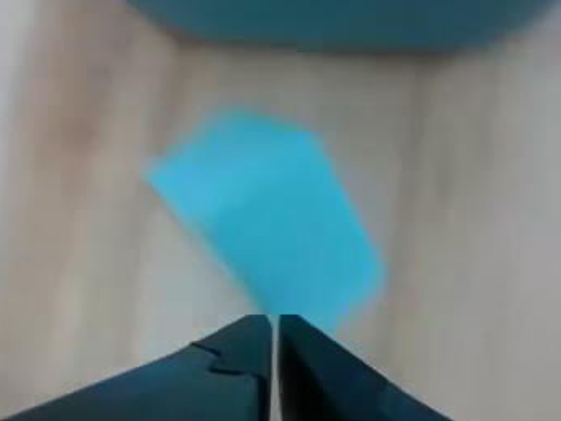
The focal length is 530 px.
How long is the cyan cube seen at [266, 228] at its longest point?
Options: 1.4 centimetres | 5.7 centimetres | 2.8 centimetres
5.7 centimetres
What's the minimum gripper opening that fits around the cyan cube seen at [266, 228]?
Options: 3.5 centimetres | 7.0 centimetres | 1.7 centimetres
3.5 centimetres
